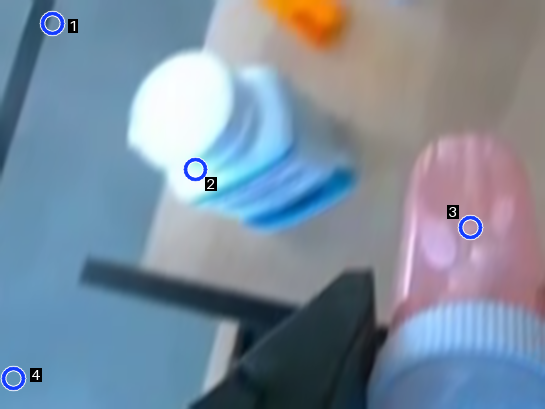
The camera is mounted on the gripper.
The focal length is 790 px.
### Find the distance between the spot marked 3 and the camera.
~10.5 cm

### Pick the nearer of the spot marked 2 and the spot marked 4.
the spot marked 2

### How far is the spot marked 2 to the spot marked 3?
~16.7 cm

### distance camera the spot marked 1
~190.1 cm

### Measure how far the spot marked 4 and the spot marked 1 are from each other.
~79.2 cm

